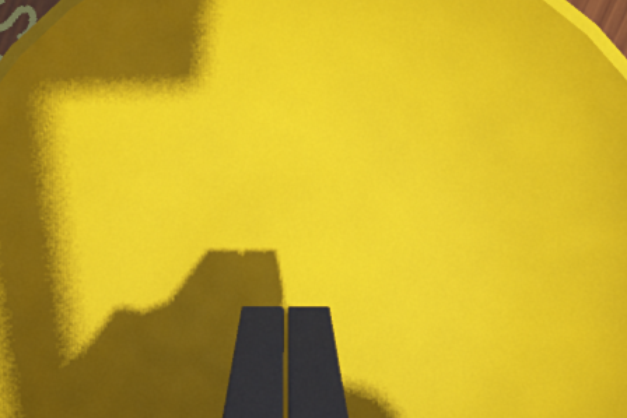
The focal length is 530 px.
Which is closer to the hand's fingertips, the spot at pixel column 420, row 25 or the bowl @ column 315, row 181?
Answer:
the bowl @ column 315, row 181
Is the spot at pixel column 496, row 11 on the left or right of the gripper as seen in the photo?
Answer:
right
How much further along its pointing direction must the tool tip go to reach the level of the spot at pixel column 496, row 11?
Answer:
5.0 centimetres
